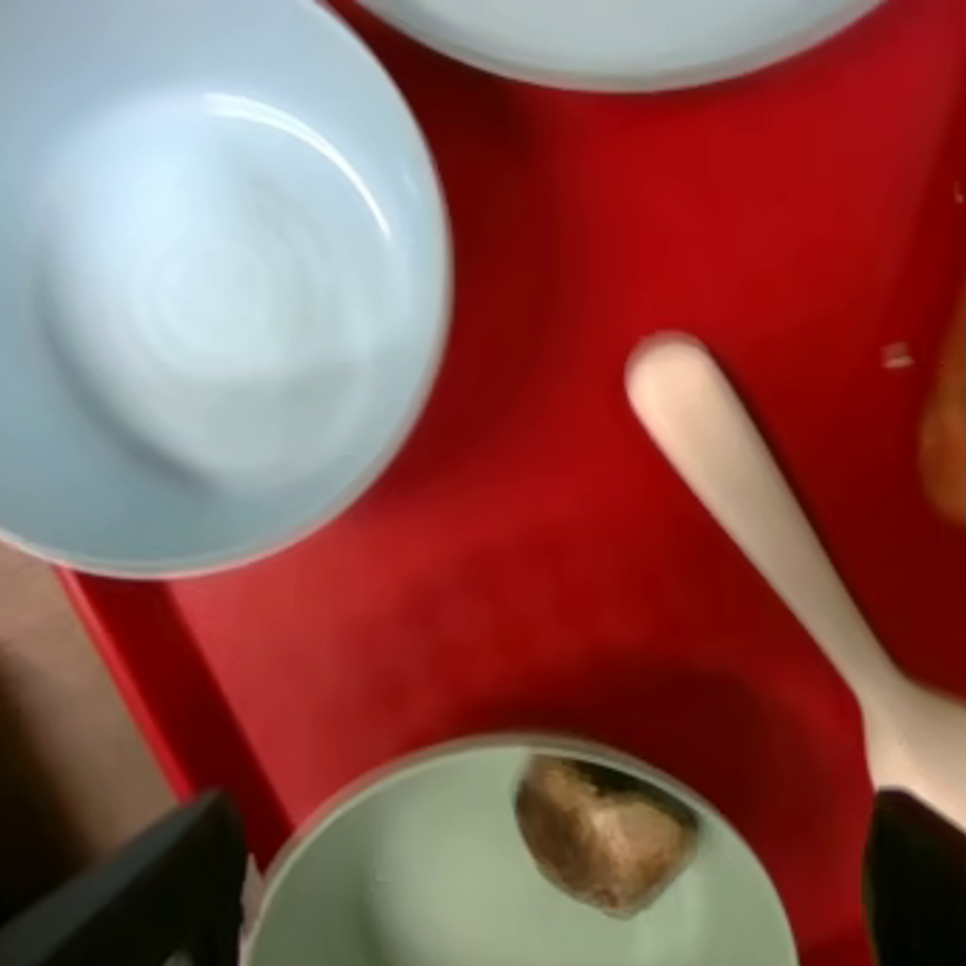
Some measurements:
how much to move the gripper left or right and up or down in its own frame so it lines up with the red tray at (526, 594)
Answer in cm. 0.9cm left, 4.7cm down
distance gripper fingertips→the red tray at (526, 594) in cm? 13.4cm
